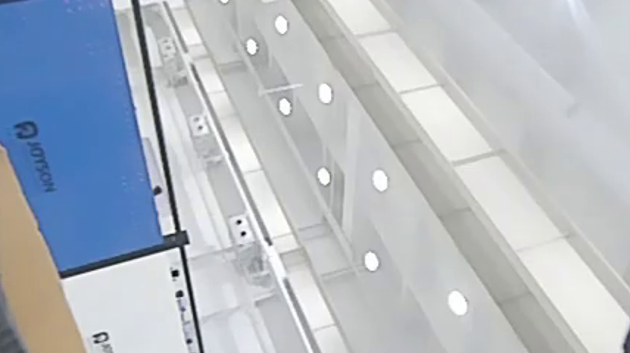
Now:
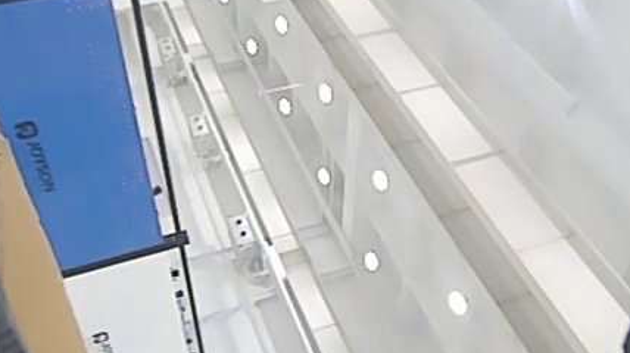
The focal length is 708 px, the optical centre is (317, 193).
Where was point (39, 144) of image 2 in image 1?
[38, 145]
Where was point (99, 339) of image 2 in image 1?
[99, 339]
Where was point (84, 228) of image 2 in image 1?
[83, 229]
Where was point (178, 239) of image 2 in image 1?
[178, 239]
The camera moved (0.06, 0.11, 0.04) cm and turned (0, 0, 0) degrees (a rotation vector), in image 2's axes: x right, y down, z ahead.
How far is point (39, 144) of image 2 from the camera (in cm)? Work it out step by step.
Same point in image 1: (38, 145)
Lens distortion: small
Without the rotation = (38, 145) rotated by (0, 0, 0) degrees = (38, 145)
Shift in x = 38 - 39 = -1 px, too small to triangulate
Estimated depth ≈ 291.9 cm
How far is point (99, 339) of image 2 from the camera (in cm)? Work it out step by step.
Same point in image 1: (99, 339)
Lens distortion: small
Without the rotation = (99, 339) rotated by (0, 0, 0) degrees = (99, 339)
Shift in x = 99 - 99 = 0 px, too small to triangulate
Estimated depth ≈ 393.5 cm
